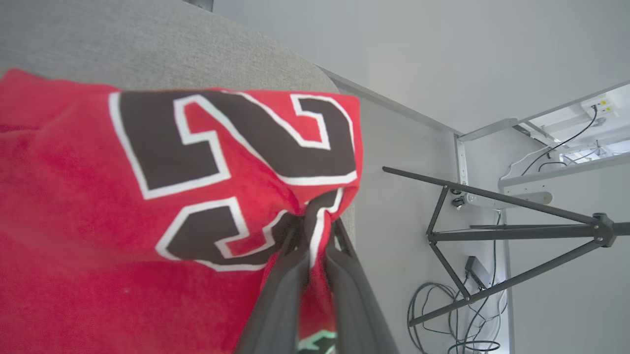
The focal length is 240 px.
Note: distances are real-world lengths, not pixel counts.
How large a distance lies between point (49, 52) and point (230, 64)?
0.404 ft

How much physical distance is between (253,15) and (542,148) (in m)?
1.432

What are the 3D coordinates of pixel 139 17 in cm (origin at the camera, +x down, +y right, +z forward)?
(-12.9, -14.2, 18.8)

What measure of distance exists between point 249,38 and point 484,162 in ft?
3.391

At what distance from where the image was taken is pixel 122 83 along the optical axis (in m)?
0.168

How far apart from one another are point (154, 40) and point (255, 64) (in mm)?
84

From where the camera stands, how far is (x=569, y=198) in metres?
0.691

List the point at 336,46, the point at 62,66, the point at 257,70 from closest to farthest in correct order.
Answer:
the point at 62,66
the point at 257,70
the point at 336,46

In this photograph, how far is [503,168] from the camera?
3.287 ft

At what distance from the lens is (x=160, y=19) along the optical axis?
0.197 m

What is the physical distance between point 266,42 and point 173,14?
8.6 cm

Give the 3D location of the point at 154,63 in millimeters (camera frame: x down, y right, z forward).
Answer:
(-88, -124, 184)

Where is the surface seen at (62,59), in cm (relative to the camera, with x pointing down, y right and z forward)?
(-7.9, -17.0, 15.3)

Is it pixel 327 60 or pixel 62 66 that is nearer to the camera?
pixel 62 66

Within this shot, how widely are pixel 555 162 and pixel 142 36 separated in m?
1.609

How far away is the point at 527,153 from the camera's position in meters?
1.111

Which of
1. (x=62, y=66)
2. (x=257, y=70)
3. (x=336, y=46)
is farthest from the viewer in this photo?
(x=336, y=46)

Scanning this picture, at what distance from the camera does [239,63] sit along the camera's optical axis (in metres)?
0.225

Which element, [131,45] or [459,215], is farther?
[459,215]

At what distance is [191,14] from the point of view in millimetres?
213

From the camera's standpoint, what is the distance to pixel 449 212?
33.06 inches

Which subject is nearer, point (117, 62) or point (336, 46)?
point (117, 62)

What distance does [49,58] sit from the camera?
0.488 feet
